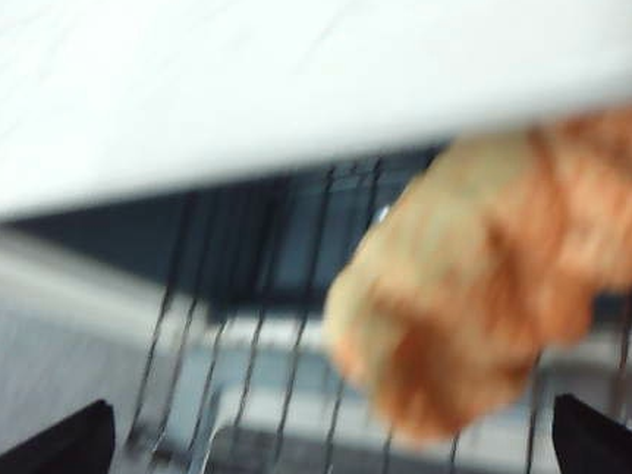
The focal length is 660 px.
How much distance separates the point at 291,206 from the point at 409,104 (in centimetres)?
29.4

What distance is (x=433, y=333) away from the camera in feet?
0.501

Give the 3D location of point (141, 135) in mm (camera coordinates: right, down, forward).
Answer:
(-28, -16, 109)

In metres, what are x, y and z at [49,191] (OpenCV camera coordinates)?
(-0.050, -0.008, 0.126)

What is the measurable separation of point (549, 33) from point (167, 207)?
27.9 cm

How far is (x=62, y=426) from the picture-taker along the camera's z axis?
0.110 m

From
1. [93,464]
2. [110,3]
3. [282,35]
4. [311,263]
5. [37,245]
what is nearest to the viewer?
[282,35]

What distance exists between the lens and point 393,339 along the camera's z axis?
15.3 centimetres

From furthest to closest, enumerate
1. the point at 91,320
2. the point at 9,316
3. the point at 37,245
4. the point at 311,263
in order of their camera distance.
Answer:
the point at 9,316, the point at 311,263, the point at 91,320, the point at 37,245

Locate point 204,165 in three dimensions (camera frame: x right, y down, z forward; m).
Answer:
(-0.016, -0.010, 0.096)

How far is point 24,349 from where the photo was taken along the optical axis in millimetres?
546

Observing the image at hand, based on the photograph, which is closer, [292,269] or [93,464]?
[93,464]

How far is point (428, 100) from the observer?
70mm

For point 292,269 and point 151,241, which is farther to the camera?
point 292,269

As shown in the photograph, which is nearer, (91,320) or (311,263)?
(91,320)

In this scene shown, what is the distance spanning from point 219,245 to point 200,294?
27 millimetres

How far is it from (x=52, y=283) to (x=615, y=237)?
227mm

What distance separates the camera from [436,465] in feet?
0.895

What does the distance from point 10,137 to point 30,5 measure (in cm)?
4.4

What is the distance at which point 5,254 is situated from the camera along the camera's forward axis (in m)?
0.265

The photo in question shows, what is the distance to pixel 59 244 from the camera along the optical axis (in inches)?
11.09

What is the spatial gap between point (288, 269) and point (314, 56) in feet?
0.869

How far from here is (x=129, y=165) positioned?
0.357 feet
